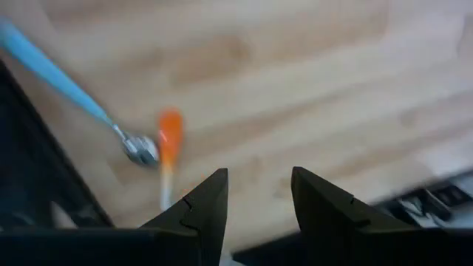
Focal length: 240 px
Which direction, left or right, should a viewer glance to move from the orange spoon at 170,137 over to the light blue handle at 24,50 in this picture?
Answer: Left
To shift the view from the light blue handle at 24,50 toward the orange spoon at 170,137, should the camera pan left or right?
Answer: Right
